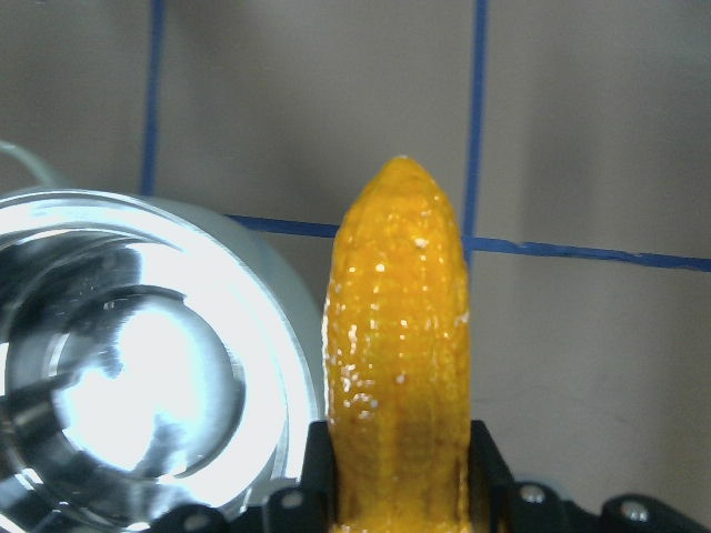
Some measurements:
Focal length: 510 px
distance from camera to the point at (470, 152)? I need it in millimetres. 382mm.
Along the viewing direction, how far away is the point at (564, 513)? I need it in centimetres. 11cm.
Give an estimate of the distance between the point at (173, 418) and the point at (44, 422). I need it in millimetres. 83mm.
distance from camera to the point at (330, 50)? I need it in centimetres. 38cm.
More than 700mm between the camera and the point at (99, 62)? No.
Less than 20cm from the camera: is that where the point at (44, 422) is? No.
